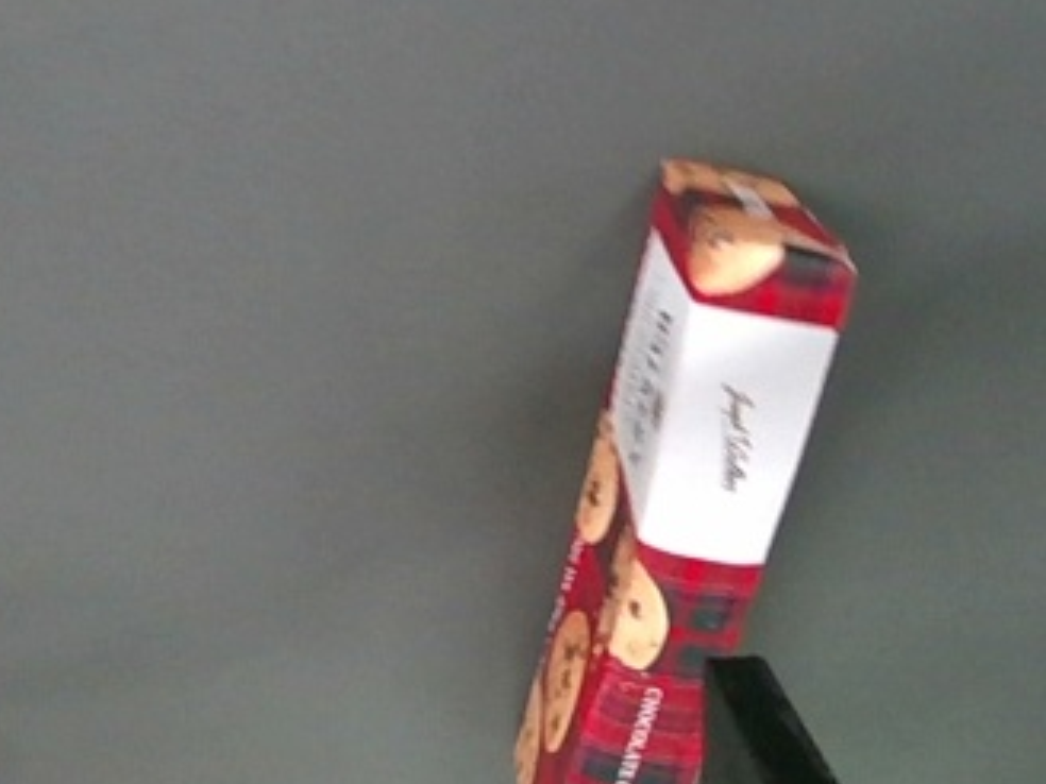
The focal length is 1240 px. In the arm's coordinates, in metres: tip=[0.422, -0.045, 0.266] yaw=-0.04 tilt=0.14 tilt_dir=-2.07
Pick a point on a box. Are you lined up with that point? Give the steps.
Box: at (684, 540)
Where the gripper would land: (430, 199)
Error right in the picture ≈ 0.076 m
Error up in the picture ≈ -0.081 m
Picture right, in the arm's axes = (cos(yaw), sin(yaw)) = (cos(-0.04), sin(-0.04)) = (0.999, -0.040)
Picture up, in the arm's axes = (-sin(yaw), cos(yaw)) = (0.040, 0.999)
Move = error right × picture right + error up × picture up = 0.076 × (0.999, -0.040) + (-0.081) × (0.040, 0.999) = (0.073, -0.084) m
Target = tip + move = (0.422, -0.045) + (0.073, -0.084) = (0.495, -0.129) m
Length of the move = √(0.073² + (-0.084)²) = 0.111 m
Lined up (within 0.02 m)? 0.111 ≥ 0.02, so no
